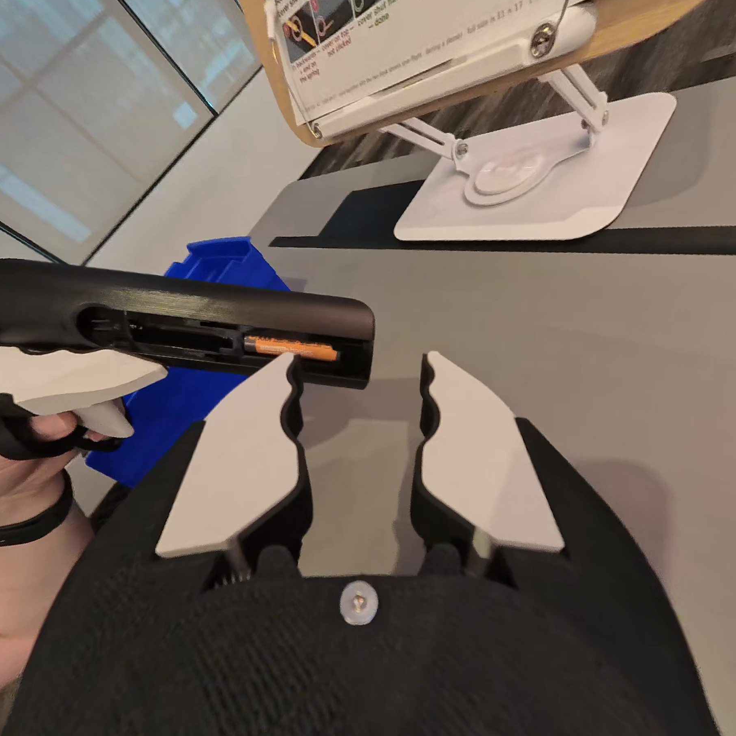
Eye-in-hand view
Operator: Depth reading at the point at x=448, y=511 in cm?
Robot: From where the picture was taken, the point at x=448, y=511 is about 6.7 cm away.
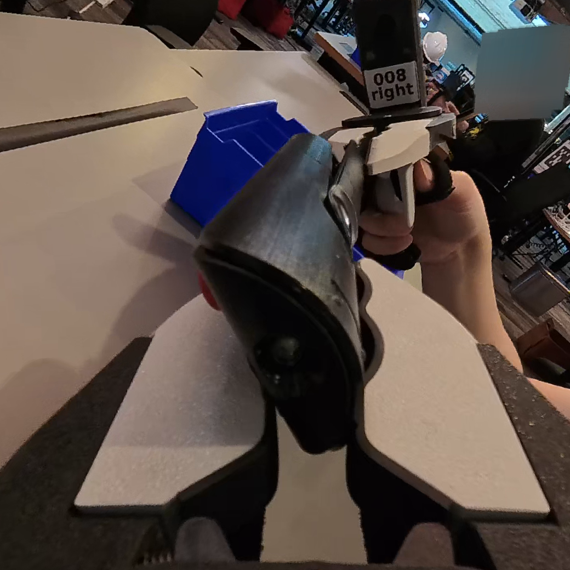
Operator: Depth reading at the point at x=338, y=489 in cm?
Robot: From where the picture was taken, the point at x=338, y=489 is about 35.3 cm away.
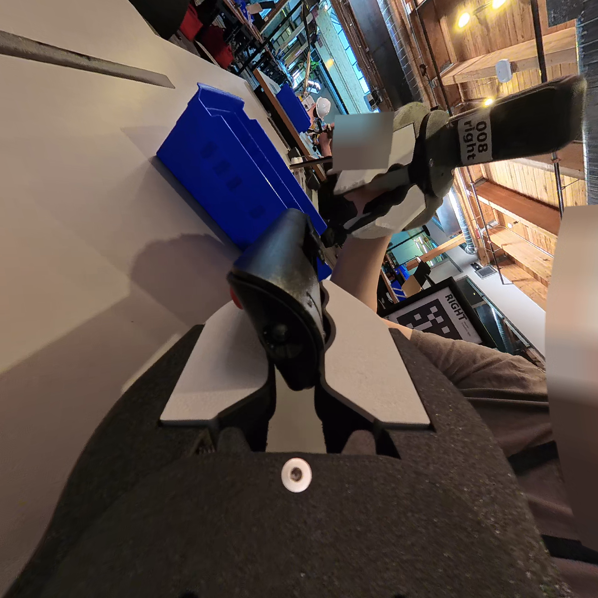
Operator: Depth reading at the point at x=1, y=334 in cm?
Robot: From where the picture was taken, the point at x=1, y=334 is about 13.2 cm away.
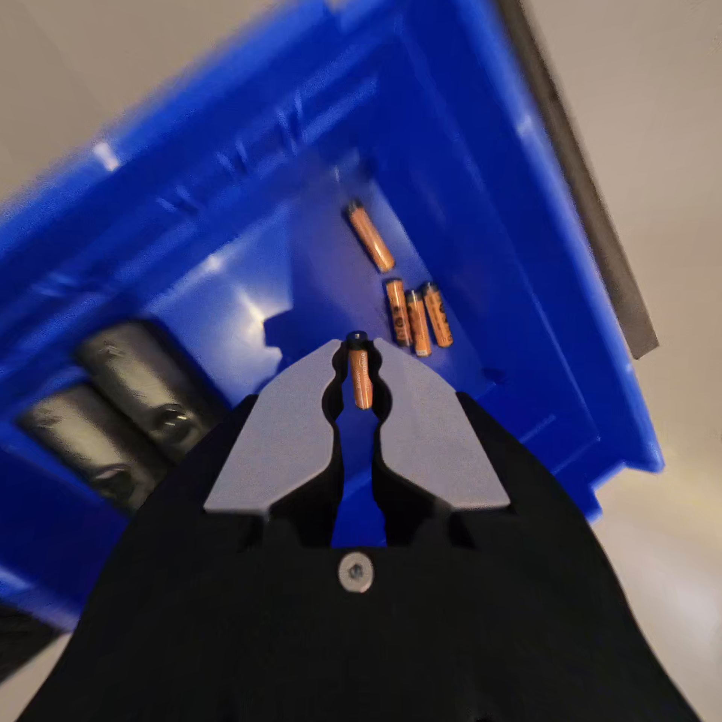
Operator: Depth reading at the point at x=678, y=538 in cm?
Robot: From where the picture was taken, the point at x=678, y=538 is about 38.3 cm away.
